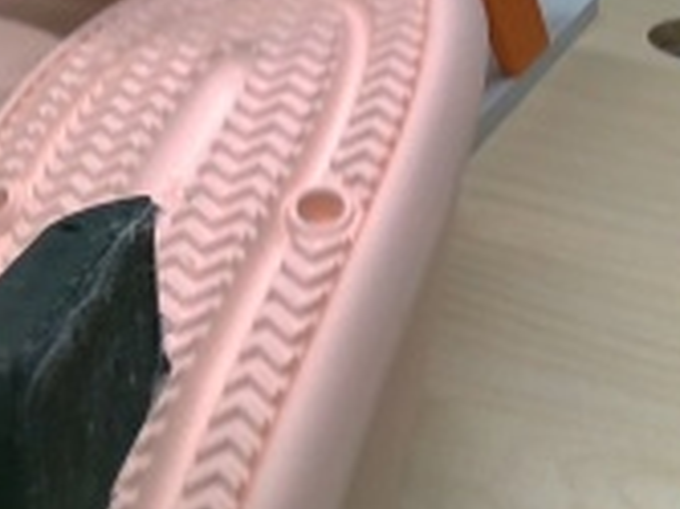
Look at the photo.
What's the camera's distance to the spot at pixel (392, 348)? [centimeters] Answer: 14.9
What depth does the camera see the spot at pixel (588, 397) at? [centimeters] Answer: 23.3
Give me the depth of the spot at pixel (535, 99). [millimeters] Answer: 360
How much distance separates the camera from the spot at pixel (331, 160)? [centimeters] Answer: 16.2
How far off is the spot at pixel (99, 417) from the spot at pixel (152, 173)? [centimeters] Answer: 9.4
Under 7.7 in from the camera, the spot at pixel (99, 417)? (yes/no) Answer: Yes.
